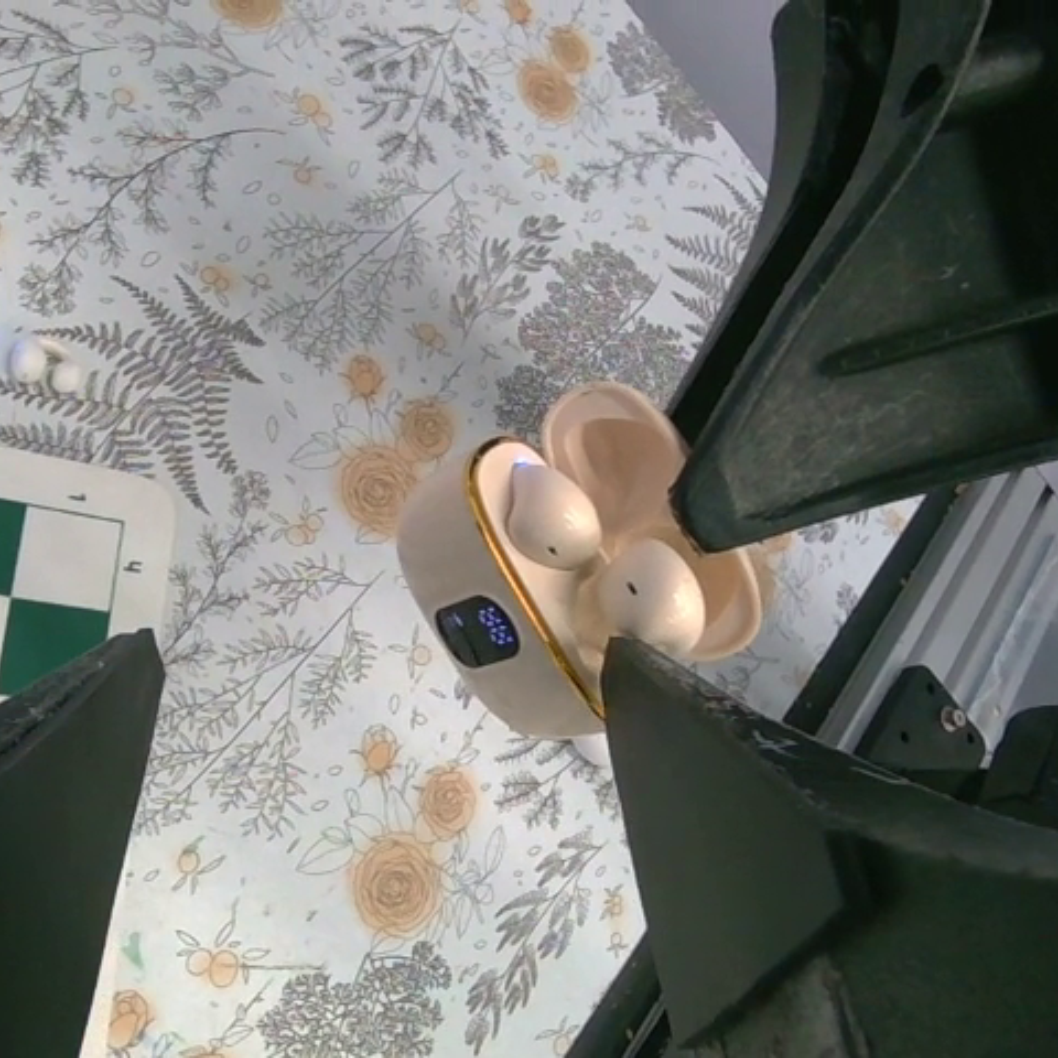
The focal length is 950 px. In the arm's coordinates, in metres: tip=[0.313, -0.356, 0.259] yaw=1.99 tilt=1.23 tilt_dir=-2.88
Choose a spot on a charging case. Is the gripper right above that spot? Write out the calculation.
Charging case: at (505, 605)
Spot straight below the gripper: (116, 772)
Offset right in the picture ≈ 0.018 m
Offset up in the picture ≈ 0.008 m
Picture right, in the arm's axes = (cos(yaw), sin(yaw)) = (cos(1.99), sin(1.99)) = (-0.407, 0.913)
Picture up, in the arm's axes = (-sin(yaw), cos(yaw)) = (-0.913, -0.407)
Move = offset right × picture right + offset up × picture up = 0.018 × (-0.407, 0.913) + 0.008 × (-0.913, -0.407) = (-0.015, 0.013) m
Goal = tip + move = (0.313, -0.356) + (-0.015, 0.013) = (0.298, -0.343) m
Distance to move = √((-0.015)² + 0.013²) = 0.01985 m
Lined up (within 0.02 m)? 0.01985 < 0.02, so yes
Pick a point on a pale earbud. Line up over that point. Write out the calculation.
Pale earbud: at (552, 523)
Spot straight below the gripper: (116, 772)
Offset right in the picture ≈ 0.021 m
Offset up in the picture ≈ 0.020 m
Picture right, in the arm's axes = (cos(yaw), sin(yaw)) = (cos(1.99), sin(1.99)) = (-0.407, 0.913)
Picture up, in the arm's axes = (-sin(yaw), cos(yaw)) = (-0.913, -0.407)
Move = offset right × picture right + offset up × picture up = 0.021 × (-0.407, 0.913) + 0.020 × (-0.913, -0.407) = (-0.027, 0.011) m
Goal = tip + move = (0.313, -0.356) + (-0.027, 0.011) = (0.286, -0.345) m
Distance to move = √((-0.027)² + 0.011²) = 0.029 m
Lined up to begin with (within 0.02 m)? 0.029 ≥ 0.02, so no
